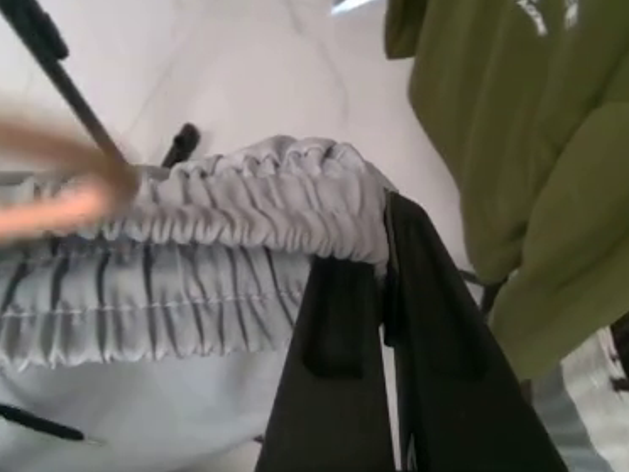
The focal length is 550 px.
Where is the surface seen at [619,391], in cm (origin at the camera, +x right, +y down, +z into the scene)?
(31.7, 16.1, 55.4)

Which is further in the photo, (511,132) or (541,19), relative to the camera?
(511,132)

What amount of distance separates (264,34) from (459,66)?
91.9 centimetres

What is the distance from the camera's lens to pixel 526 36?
39.5cm

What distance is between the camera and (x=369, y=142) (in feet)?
3.977

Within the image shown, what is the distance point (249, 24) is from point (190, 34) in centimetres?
14.9

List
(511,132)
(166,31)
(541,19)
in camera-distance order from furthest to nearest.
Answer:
(166,31) → (511,132) → (541,19)

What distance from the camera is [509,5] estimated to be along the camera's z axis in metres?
0.403

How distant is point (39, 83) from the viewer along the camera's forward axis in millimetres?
1298

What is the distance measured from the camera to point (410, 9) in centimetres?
61.1

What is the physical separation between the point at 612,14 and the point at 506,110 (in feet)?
0.477

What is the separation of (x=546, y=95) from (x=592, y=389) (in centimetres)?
38.7

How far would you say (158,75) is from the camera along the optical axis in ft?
4.274

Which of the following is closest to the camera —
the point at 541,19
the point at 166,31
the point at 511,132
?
the point at 541,19

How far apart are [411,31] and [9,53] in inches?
44.77

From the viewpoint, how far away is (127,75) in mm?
1303

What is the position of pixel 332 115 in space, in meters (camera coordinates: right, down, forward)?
(0.042, -0.277, 1.246)

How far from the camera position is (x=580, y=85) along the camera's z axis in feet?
1.151

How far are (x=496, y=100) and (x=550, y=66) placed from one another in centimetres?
8.3

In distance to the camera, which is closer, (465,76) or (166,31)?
(465,76)

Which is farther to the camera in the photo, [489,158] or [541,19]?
[489,158]

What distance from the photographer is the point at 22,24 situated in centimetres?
67.6

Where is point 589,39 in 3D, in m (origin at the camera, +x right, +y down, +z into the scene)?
(0.173, -0.124, 0.333)
